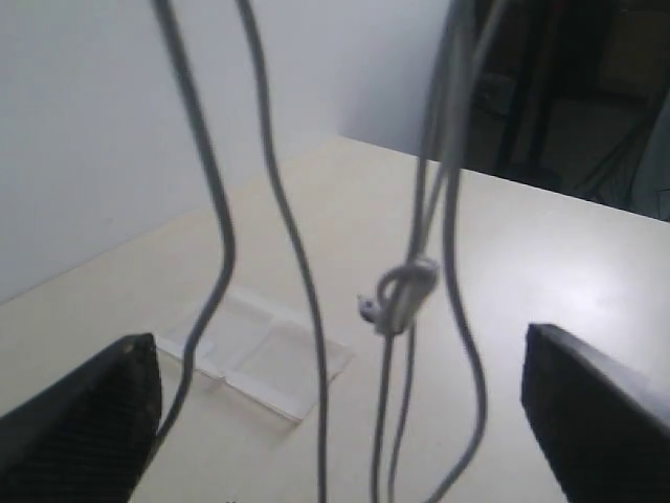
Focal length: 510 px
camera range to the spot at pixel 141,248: 70.7 centimeters.
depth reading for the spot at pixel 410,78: 130.9 centimeters.
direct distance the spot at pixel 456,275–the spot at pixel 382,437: 26.6 centimeters.
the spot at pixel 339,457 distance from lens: 44.0 centimeters.
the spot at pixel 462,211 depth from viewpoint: 82.8 centimeters.
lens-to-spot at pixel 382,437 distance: 45.2 centimeters.
